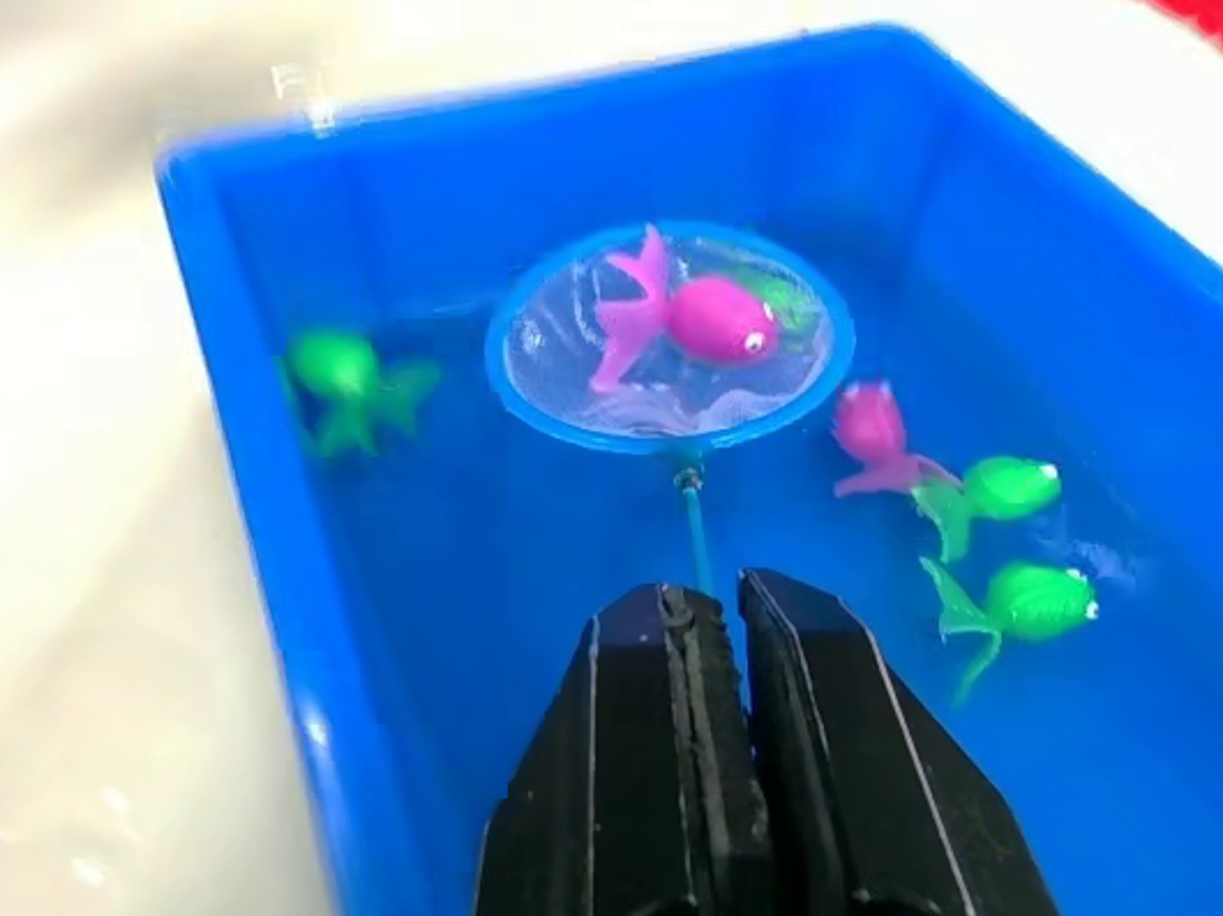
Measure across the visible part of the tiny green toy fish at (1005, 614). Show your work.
True size ≈ 3.5 cm
Endpoints: (941, 631), (1095, 592)
Apparent size = √((1095 − 941)² + (631 − 592)²) = 159 px
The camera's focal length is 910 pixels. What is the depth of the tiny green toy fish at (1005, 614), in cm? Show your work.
Distance = focal length × true size ÷ apparent size = 910 × 3.5 ÷ 159 = 20.0 cm
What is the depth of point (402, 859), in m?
0.11
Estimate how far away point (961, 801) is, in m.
0.06
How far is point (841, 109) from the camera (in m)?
0.25
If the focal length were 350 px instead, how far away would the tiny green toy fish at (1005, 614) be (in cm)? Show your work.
Distance = focal length × true size ÷ apparent size = 350 × 3.5 ÷ 159 = 7.7 cm
